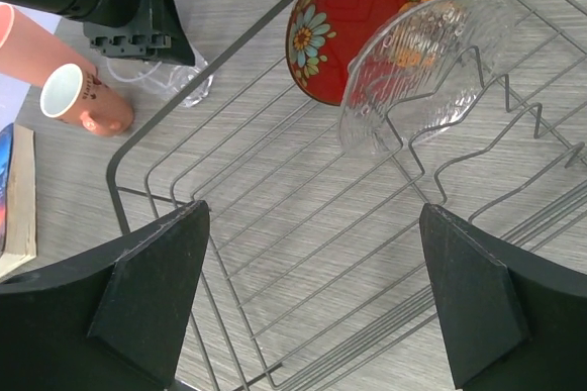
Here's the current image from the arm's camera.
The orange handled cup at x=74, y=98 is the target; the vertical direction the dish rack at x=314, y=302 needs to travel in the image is up.
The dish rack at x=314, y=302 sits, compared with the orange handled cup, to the right in the photo.
